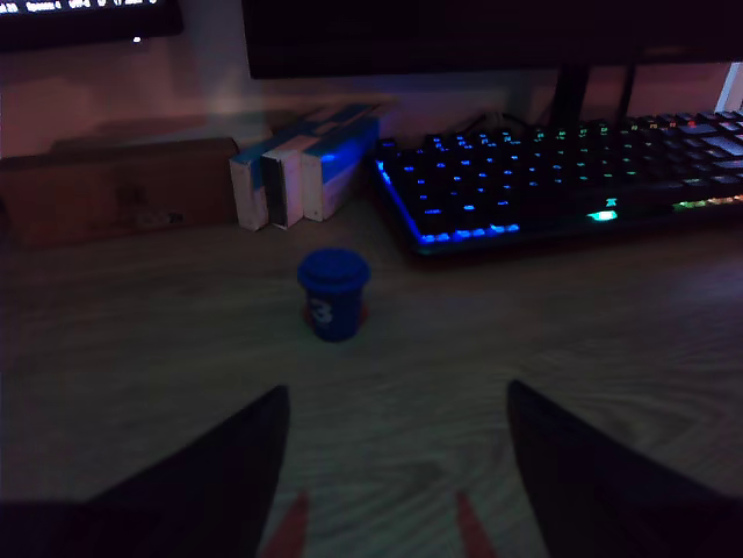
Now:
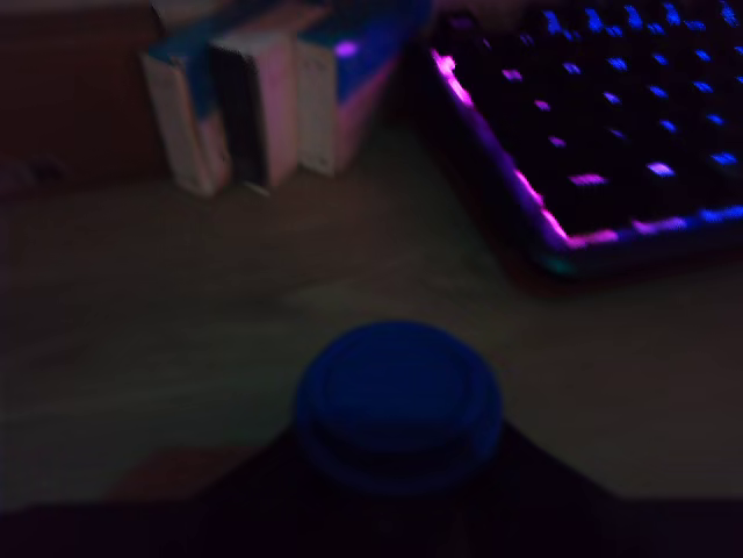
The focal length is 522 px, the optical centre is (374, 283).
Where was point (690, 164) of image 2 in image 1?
[486, 206]
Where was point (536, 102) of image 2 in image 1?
[418, 181]
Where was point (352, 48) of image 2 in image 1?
[330, 156]
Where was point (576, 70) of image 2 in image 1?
[442, 166]
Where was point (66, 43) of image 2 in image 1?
[195, 155]
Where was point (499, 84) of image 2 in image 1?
[403, 173]
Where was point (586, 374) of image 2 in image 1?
[432, 298]
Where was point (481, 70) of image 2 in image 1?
[395, 167]
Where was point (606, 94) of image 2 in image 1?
[455, 177]
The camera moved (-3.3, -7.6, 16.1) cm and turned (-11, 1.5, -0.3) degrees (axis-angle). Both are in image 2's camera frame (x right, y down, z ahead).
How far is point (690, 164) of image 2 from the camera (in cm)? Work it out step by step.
In image 1: (486, 206)
Lens distortion: small
Corrected for the turn = (486, 206) rotated by (11, -1.5, 0.3) degrees = (477, 101)
Shift in x = 477 − 690 = -213 px
Pixels from centre = 477 − 374 = 103 px
Depth = (focal length × move right − pixels from centre × move ahead) / shift = (522 × (-3.3) − 103 × 16.1) / (-213) = (-1722.6 − 1658.3) / (-213) = -3380.9 / (-213) = 15.9 cm
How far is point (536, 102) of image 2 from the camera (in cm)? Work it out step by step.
In image 1: (418, 181)
Lens distortion: small
Corrected for the turn = (418, 181) rotated by (11, -1.5, 0.3) degrees = (407, 72)
Shift in x = 407 − 536 = -129 px
Pixels from centre = 407 − 374 = 33 px
Depth = (focal length × move right − pixels from centre × move ahead) / shift = (522 × (-3.3) − 33 × 16.1) / (-129) = (-1722.6 − 531.3) / (-129) = -2253.9 / (-129) = 17.5 cm
